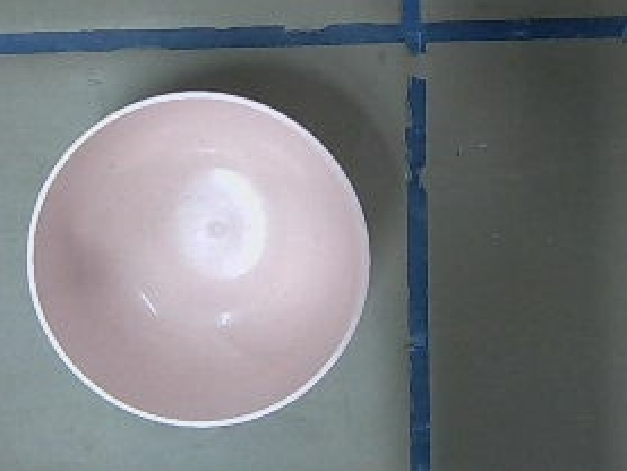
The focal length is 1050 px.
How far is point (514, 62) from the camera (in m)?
0.514
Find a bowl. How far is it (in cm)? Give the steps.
Location: (200, 261)
Edges: (28, 260), (370, 260)
Size in the image = 370 - 28 = 342 px
Actual size ≈ 15.5 cm
Distance from the camera = focal length · actual size / size in the image = 1050 · 15.5 / 342 = 47.6 cm
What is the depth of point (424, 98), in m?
0.517
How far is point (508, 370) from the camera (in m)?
0.534
